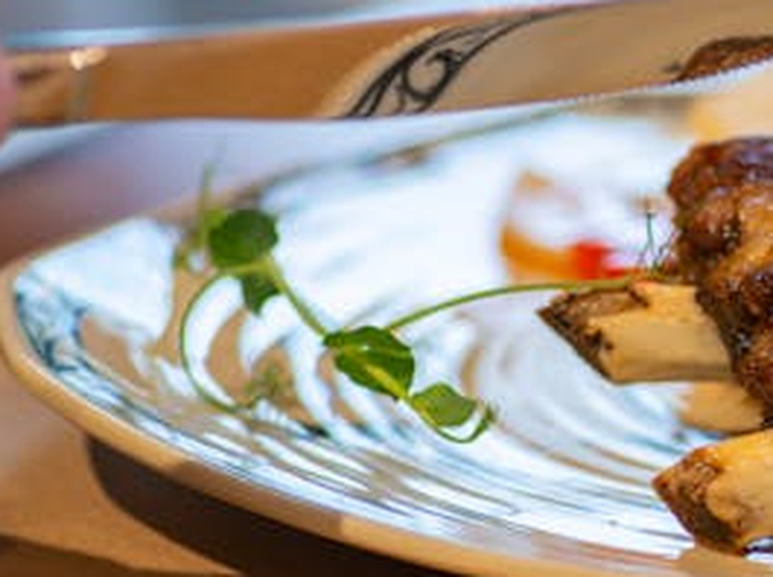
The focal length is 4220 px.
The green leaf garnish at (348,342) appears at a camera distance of 64.6 centimetres.
